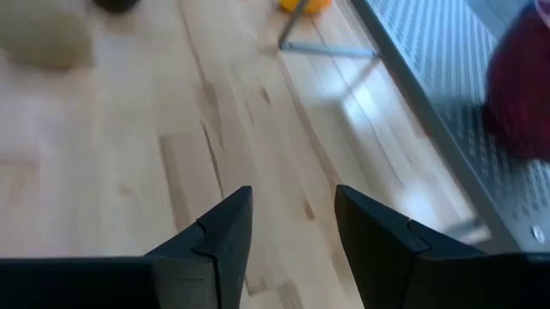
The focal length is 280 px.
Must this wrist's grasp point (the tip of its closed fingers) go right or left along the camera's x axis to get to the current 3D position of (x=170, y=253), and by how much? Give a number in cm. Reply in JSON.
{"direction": "left", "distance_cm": 3.2}

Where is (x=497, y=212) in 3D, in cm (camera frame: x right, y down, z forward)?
(14.4, 3.8, 17.9)

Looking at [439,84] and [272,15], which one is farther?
[272,15]

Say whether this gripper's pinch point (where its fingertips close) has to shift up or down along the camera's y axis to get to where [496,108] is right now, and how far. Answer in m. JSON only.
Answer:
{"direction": "up", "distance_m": 0.052}

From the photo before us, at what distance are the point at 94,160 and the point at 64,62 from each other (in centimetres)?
9.5

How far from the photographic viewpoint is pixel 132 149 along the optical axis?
242mm

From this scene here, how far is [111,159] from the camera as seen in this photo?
231 mm

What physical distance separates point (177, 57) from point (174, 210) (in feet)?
0.568

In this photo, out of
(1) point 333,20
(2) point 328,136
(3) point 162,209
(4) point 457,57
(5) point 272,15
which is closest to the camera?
(3) point 162,209

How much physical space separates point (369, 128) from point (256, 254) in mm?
236

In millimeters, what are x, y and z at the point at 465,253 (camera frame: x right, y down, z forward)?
(40, 21, 57)

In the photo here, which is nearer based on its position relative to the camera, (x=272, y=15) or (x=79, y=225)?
(x=79, y=225)

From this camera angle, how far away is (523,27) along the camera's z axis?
18.5 cm

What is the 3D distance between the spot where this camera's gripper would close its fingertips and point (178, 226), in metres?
0.153

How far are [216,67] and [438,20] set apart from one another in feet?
0.820

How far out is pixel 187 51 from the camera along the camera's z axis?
31.9 centimetres

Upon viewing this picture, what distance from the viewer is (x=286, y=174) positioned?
0.960 ft

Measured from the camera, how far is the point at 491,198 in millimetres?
182

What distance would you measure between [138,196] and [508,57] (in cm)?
29.2

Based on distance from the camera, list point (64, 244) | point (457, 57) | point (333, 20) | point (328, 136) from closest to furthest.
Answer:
point (64, 244) → point (457, 57) → point (328, 136) → point (333, 20)

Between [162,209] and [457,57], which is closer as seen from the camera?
[162,209]

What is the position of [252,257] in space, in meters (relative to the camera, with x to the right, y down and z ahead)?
(-0.018, 0.089, 0.238)

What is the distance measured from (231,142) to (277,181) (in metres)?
0.061

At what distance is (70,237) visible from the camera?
19.5 centimetres

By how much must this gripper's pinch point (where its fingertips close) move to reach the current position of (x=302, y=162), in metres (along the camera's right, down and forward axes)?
(0.020, -0.008, 0.199)

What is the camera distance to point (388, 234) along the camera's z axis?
0.224 feet

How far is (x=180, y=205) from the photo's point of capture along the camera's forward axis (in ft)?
0.772
